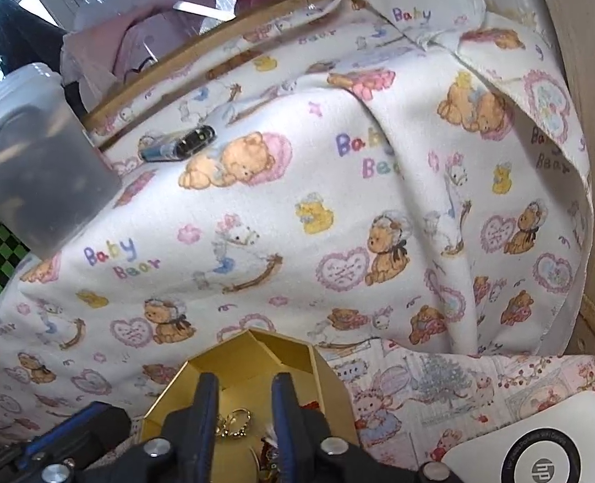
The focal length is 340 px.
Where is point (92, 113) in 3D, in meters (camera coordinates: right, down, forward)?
(-0.179, -0.126, 0.252)

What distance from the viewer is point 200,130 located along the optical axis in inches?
5.96

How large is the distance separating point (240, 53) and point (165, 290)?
0.565ft

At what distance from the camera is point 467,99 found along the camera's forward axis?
126mm

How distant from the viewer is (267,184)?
142 millimetres

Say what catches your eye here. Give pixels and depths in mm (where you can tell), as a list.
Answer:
- gold octagonal box [292,360]
- bear-print cloth [303,211]: 151 mm

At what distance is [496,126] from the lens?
0.446 feet

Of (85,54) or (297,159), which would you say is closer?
(297,159)

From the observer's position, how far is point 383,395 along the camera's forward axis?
17.0cm

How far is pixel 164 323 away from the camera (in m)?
0.18

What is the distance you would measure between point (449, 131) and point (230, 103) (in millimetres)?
143

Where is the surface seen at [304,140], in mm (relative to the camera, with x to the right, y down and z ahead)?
(4, -42, 136)

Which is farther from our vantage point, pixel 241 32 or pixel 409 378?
pixel 241 32

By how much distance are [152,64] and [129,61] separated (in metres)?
0.04

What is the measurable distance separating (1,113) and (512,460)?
306 millimetres

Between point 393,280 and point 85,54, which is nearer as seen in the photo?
point 393,280

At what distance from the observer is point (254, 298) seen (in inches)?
7.05

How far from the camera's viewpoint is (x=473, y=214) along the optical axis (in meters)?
0.17
